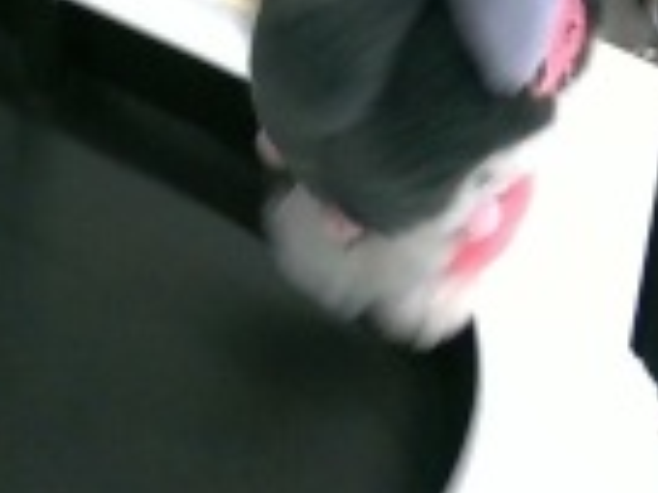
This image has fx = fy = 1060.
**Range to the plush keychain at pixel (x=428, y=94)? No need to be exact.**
Roughly 18 cm

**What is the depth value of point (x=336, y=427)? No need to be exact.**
Roughly 25 cm

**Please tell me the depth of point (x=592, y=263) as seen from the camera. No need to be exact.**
Roughly 29 cm

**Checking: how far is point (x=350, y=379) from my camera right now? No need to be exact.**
Roughly 26 cm

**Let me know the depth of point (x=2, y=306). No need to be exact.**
Roughly 26 cm

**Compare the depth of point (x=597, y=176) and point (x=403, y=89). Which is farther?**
Point (x=597, y=176)

